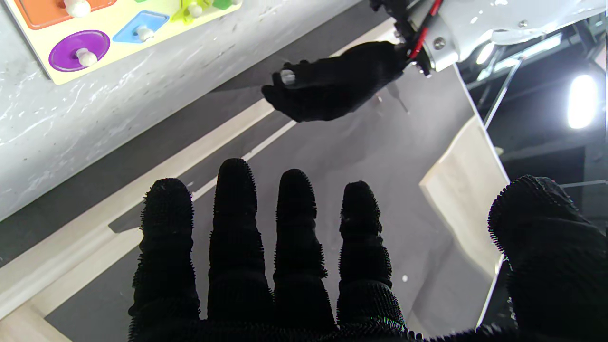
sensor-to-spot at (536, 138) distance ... 366.5 centimetres
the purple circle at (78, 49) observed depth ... 20.6 centimetres
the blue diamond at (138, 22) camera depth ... 22.8 centimetres
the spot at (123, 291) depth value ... 45.9 centimetres
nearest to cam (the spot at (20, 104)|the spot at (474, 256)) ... the spot at (20, 104)
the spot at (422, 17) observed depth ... 25.2 centimetres
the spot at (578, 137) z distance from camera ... 330.0 centimetres
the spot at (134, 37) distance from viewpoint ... 24.1 centimetres
